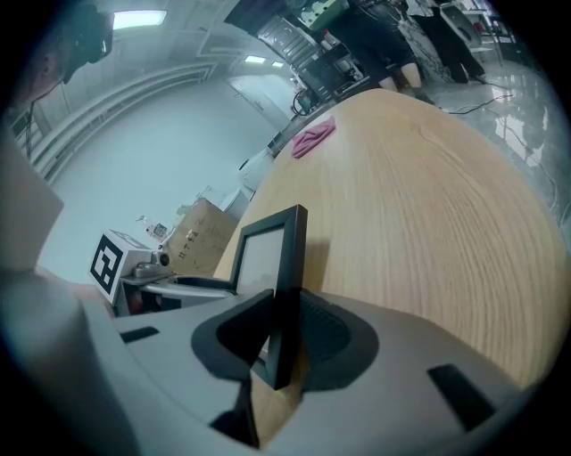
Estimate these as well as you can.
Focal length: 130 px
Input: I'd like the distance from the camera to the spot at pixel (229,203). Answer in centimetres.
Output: 117.1 cm
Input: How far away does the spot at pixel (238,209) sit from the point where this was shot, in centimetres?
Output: 123.1 cm
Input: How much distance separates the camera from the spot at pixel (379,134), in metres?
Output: 0.158 m
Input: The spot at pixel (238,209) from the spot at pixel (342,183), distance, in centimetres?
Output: 119.1 cm
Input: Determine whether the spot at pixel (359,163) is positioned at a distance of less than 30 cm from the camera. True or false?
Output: True
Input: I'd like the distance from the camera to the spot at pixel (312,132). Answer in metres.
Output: 0.323 m
